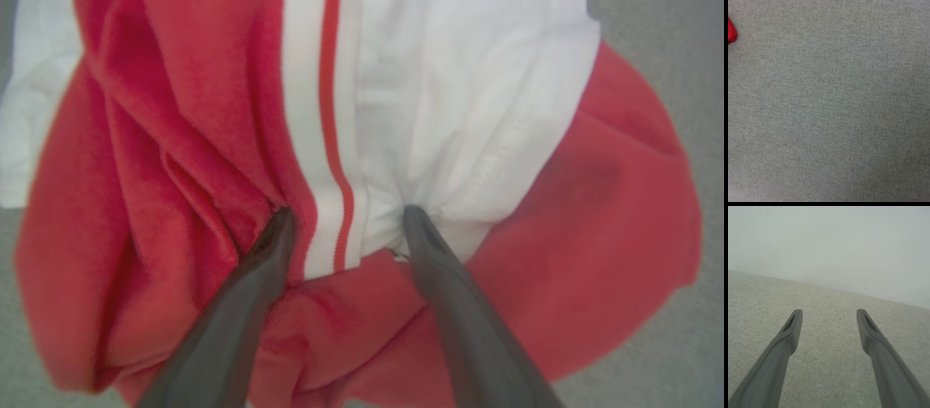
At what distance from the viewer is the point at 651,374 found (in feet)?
0.366

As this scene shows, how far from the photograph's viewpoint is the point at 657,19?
4.44 inches

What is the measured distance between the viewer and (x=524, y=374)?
0.052 metres

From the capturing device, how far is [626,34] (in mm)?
110

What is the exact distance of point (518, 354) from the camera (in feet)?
0.183

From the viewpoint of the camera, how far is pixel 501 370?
0.054 metres

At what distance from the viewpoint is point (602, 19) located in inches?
4.28
